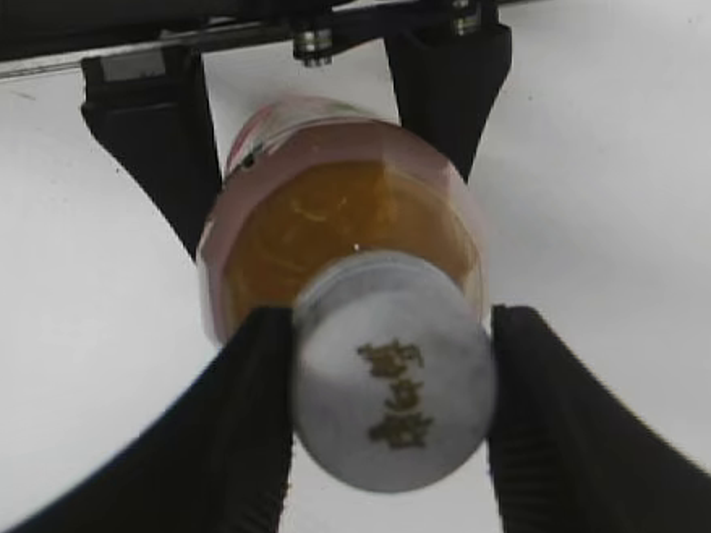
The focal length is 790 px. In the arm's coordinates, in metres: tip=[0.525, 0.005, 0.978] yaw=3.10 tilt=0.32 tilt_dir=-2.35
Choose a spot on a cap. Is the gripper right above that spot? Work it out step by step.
Cap: pixel (395, 394)
Spot straight below the gripper: (394, 367)
Error right in the image ≈ -0.003 m
Error up in the image ≈ 0.004 m
Image right, in the arm's axes = (cos(yaw), sin(yaw)) = (cos(3.10), sin(3.10)) = (-0.999, 0.042)
Image up, in the arm's axes = (-sin(yaw), cos(yaw)) = (-0.042, -0.999)
Move = error right × image right + error up × image up = -0.003 × (-0.999, 0.042) + 0.004 × (-0.042, -0.999) = (0.003, -0.004) m
New position = tip + move = (0.525, 0.005) + (0.003, -0.004) = (0.528, 0.001) m
Length of the move = √(0.003² + (-0.004)²) = 0.005 m
Lined up (within 0.02 m)? 0.005 < 0.02, so yes
